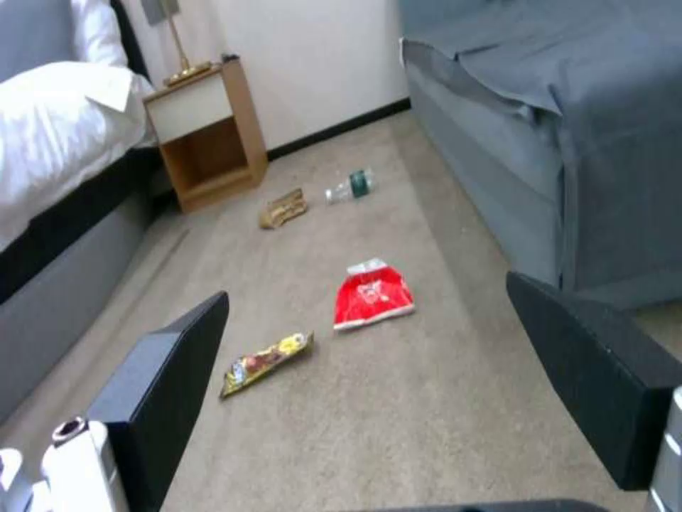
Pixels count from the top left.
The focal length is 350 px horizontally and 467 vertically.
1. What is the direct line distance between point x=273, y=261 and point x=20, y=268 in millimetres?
689 millimetres.
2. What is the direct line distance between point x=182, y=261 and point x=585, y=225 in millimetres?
1248 millimetres.
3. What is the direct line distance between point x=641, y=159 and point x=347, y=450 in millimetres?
469 millimetres.
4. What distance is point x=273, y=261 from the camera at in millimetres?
1073 millimetres.
